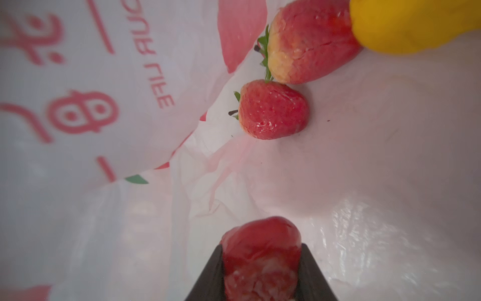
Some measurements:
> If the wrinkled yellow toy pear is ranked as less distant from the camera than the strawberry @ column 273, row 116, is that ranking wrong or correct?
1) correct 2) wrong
1)
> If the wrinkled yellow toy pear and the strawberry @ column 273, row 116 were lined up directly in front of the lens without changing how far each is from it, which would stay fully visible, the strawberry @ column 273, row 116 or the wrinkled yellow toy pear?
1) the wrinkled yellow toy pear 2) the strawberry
1)
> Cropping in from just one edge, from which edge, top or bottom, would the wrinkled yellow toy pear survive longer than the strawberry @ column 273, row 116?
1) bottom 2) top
1)
